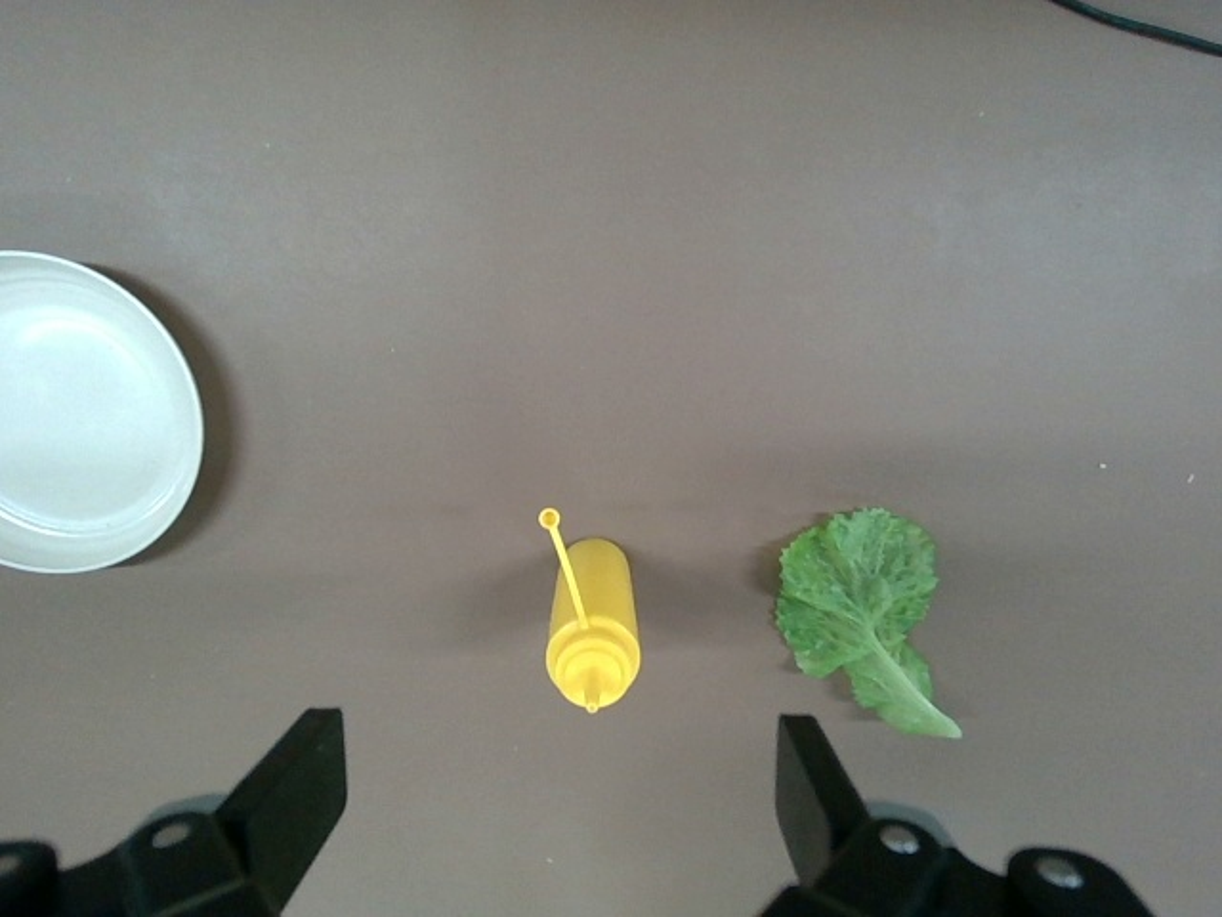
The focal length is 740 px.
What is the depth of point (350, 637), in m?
0.512
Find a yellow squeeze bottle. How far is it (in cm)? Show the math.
Pixel: (592, 644)
Edges: (553, 611), (633, 607)
Size in pixels = sqrt((633 - 553)^2 + (611 - 607)^2) = 80 px
Real size: about 4.3 cm
Depth = focal length * real size / size in pixels = 740 * 4.3 / 80 = 39.8 cm
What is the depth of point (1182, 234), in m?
0.474
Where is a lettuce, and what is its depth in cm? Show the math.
Pixel: (860, 581)
Edges: (846, 515), (873, 710)
Size in pixels = sqrt((873 - 846)^2 + (710 - 515)^2) = 197 px
Real size: about 13.9 cm
Depth = focal length * real size / size in pixels = 740 * 13.9 / 197 = 52.2 cm
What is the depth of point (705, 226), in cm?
46.3
